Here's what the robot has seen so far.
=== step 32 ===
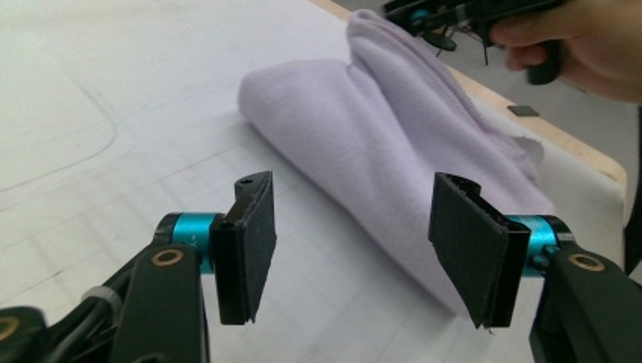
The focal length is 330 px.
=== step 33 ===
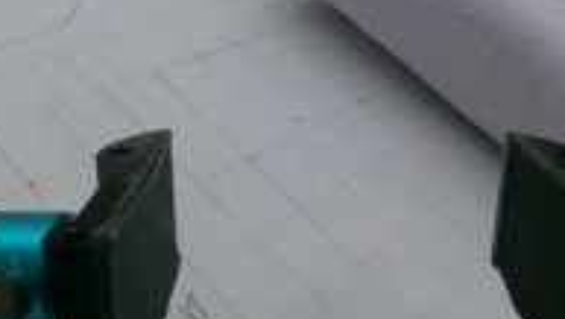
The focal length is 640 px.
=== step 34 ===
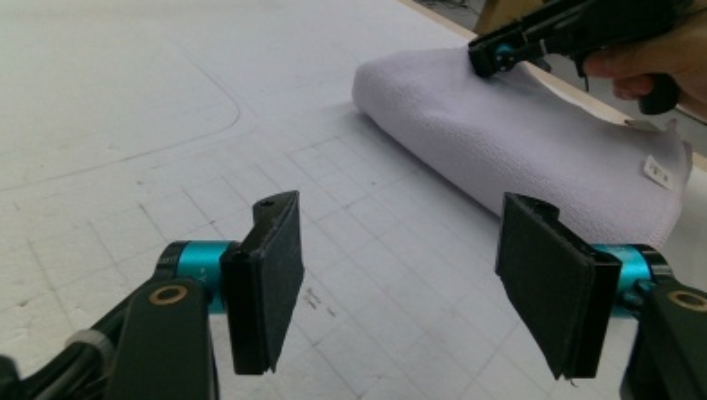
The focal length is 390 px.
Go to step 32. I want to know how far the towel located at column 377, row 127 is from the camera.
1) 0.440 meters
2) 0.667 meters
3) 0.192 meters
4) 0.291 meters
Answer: 3)
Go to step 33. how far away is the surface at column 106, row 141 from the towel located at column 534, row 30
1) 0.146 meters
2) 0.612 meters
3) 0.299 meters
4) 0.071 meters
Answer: 1)
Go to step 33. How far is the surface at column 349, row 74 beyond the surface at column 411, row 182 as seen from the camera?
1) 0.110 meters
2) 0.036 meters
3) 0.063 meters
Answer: 2)
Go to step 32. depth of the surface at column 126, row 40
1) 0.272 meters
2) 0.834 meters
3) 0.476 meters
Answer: 1)
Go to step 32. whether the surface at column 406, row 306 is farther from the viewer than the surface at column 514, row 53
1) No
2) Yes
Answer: 1)
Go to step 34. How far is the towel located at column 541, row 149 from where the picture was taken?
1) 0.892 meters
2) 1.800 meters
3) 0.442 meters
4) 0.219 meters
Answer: 4)
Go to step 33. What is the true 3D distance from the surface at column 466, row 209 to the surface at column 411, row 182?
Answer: 0.020 meters.
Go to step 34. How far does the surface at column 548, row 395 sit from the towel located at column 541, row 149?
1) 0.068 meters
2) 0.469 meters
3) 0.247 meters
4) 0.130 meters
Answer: 4)
